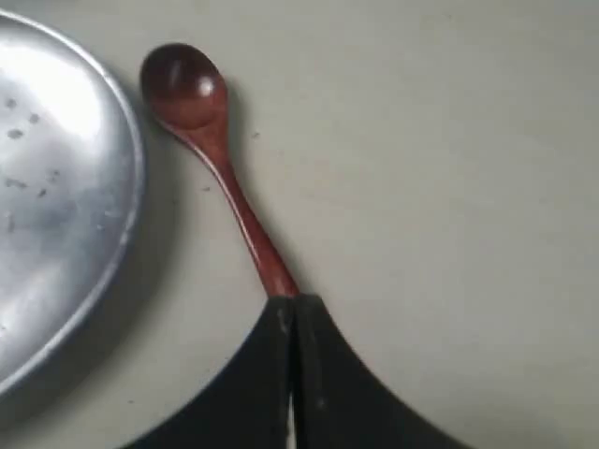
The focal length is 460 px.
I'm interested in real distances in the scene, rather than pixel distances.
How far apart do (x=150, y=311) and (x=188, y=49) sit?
128 millimetres

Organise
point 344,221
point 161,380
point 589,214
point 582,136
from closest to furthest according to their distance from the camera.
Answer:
1. point 161,380
2. point 344,221
3. point 589,214
4. point 582,136

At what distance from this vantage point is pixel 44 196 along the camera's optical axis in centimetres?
19.2

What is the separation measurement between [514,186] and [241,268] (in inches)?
6.27

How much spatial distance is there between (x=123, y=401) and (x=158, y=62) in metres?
0.15

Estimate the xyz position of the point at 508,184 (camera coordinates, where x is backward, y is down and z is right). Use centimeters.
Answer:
(-25.6, -1.1, 11.6)

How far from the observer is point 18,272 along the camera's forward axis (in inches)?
7.03

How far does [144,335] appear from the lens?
0.18 metres

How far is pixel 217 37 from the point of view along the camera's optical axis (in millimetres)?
261

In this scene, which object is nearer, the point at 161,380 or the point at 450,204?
the point at 161,380

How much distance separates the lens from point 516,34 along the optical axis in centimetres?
31.8

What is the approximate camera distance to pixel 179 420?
6.5 centimetres

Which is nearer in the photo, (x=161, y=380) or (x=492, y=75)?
(x=161, y=380)

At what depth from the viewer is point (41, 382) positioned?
0.548ft

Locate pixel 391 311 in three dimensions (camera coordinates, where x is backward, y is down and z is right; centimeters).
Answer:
(-20.7, 4.8, 4.2)

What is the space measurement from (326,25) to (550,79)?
15.2 centimetres

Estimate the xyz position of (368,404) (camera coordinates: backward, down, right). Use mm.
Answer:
(-71, 30, 11)

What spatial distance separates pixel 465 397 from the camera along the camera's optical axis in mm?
197

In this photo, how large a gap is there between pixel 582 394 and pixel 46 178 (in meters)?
0.25

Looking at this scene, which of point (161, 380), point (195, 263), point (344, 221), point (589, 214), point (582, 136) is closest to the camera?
point (161, 380)

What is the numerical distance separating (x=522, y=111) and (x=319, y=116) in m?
0.13

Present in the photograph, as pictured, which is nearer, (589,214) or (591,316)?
(591,316)

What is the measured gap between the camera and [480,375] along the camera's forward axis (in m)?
0.20
